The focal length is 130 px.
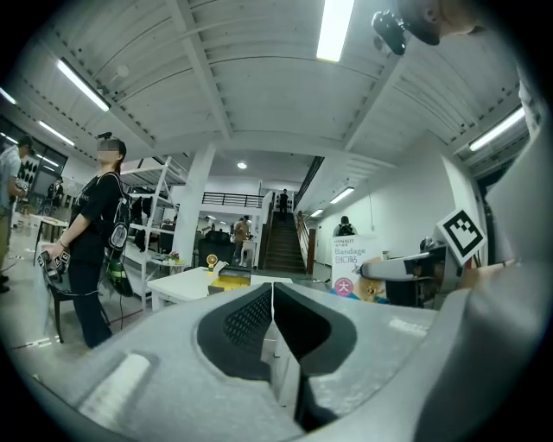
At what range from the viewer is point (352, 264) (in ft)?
0.606

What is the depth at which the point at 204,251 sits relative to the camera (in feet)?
5.253

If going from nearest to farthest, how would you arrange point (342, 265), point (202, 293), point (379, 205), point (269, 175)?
1. point (342, 265)
2. point (202, 293)
3. point (379, 205)
4. point (269, 175)

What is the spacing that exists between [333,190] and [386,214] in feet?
6.186

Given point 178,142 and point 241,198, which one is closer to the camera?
point 178,142

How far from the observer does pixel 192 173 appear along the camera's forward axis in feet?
6.099

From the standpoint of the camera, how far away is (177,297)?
1.538ft

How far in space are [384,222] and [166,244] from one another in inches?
172.27

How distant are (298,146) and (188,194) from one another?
1920 millimetres

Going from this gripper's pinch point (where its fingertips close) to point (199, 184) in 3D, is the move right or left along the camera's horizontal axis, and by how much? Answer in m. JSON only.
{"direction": "left", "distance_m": 1.218}

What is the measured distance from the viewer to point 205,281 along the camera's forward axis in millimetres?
716

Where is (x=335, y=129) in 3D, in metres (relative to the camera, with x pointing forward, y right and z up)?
(1.763, 0.995, 1.482)

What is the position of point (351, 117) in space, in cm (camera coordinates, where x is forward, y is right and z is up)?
(148.8, 114.2, 152.5)

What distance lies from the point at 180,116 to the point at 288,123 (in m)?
1.864

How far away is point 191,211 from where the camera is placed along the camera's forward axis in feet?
5.886

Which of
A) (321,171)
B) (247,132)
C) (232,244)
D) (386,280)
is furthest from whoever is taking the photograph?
(321,171)

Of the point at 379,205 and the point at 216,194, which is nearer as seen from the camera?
the point at 379,205

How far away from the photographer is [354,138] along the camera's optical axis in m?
1.655

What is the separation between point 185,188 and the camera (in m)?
1.801

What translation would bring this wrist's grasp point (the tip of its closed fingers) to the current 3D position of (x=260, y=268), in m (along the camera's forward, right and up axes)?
(3.388, -0.397, -1.291)

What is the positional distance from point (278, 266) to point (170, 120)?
4.318 m

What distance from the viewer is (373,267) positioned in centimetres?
15.3

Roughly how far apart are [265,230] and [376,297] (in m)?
3.582

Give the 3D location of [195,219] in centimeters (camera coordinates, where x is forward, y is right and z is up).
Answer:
(188.6, -124.4, 0.3)

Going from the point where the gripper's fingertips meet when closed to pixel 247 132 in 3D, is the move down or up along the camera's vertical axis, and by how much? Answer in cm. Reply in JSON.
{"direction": "up", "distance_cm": 159.1}

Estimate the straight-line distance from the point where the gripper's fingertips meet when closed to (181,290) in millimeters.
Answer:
689

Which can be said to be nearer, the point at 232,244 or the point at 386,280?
the point at 386,280
